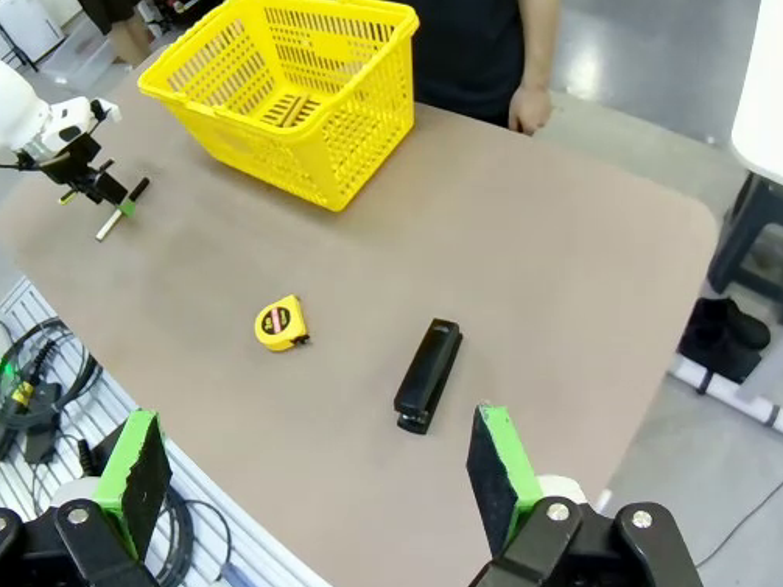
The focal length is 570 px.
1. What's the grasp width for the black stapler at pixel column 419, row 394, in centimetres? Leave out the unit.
4.1
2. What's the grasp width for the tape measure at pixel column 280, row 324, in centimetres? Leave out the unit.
5.9
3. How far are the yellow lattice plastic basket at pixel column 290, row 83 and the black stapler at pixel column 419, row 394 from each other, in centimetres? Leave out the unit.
60.3
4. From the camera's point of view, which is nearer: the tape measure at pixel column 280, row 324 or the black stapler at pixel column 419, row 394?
black stapler
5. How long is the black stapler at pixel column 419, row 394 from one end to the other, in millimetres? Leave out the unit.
120
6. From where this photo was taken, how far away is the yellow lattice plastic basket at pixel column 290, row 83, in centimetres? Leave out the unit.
94.4
